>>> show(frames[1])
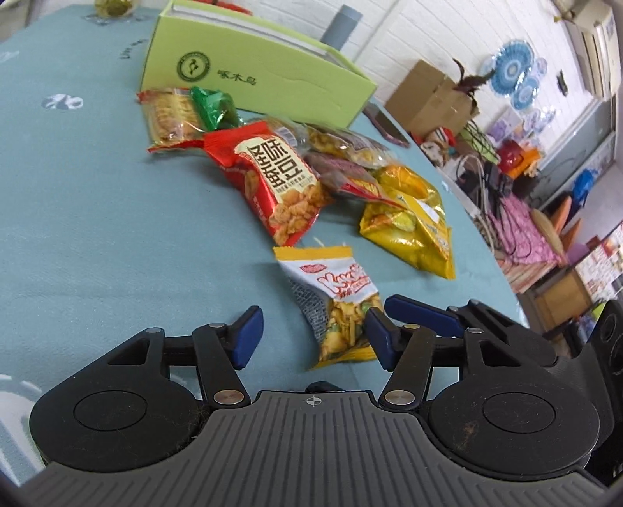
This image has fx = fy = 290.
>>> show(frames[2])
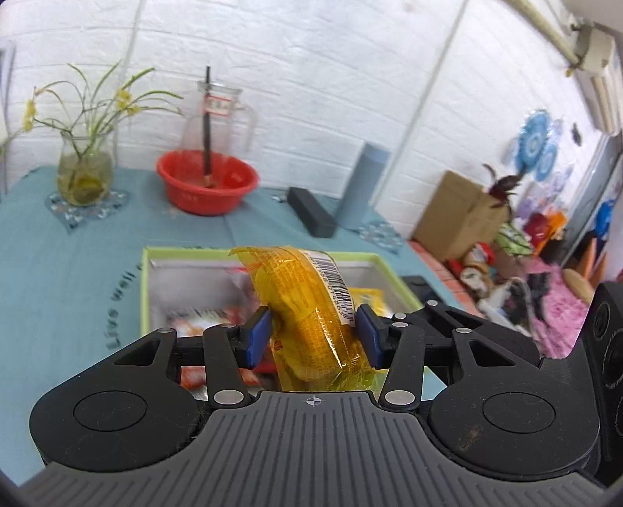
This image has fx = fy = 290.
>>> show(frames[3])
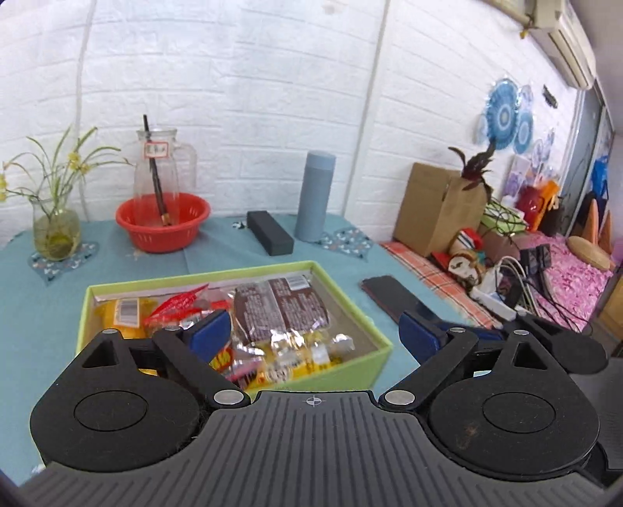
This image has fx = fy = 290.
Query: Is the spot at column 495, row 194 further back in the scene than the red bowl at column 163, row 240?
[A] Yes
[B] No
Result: A
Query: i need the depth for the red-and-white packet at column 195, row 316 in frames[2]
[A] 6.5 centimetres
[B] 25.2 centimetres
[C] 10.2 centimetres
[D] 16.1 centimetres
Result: B
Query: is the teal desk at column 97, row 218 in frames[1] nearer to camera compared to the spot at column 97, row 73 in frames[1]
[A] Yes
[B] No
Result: A
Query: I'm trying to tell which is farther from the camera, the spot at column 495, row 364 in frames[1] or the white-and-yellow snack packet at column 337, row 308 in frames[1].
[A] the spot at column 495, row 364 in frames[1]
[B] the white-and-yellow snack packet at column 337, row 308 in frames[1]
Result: B
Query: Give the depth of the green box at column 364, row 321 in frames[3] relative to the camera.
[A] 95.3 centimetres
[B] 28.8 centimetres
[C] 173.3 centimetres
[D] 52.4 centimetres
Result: B
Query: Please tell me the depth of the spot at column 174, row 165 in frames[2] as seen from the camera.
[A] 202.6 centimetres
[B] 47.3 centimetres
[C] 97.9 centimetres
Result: B
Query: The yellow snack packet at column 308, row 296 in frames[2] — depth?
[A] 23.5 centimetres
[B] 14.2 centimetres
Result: B
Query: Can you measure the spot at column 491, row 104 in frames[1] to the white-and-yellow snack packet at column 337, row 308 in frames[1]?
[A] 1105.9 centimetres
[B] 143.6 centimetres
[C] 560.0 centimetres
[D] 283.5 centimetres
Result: B
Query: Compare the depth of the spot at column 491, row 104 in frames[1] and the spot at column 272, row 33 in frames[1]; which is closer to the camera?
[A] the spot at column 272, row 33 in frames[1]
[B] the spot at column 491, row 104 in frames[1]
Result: A
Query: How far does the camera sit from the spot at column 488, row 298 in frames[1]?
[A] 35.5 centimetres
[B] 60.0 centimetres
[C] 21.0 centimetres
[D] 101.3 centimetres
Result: A
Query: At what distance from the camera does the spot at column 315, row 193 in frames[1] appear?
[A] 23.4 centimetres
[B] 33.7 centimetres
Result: A
